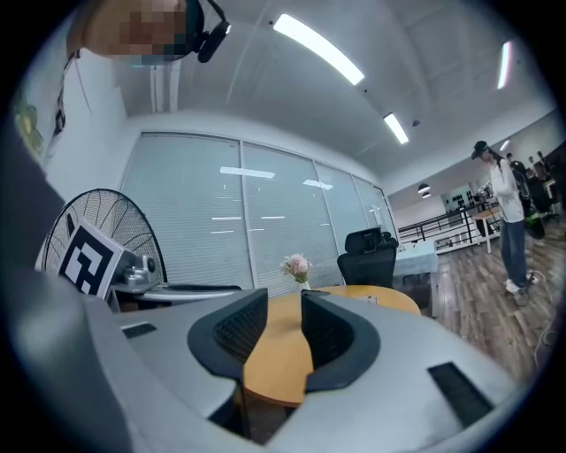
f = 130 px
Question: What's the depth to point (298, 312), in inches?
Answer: 26.9

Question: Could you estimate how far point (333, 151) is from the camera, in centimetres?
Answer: 248.8

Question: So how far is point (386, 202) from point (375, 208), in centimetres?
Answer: 138.7

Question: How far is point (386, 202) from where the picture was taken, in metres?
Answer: 3.596

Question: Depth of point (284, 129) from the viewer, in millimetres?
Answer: 1852

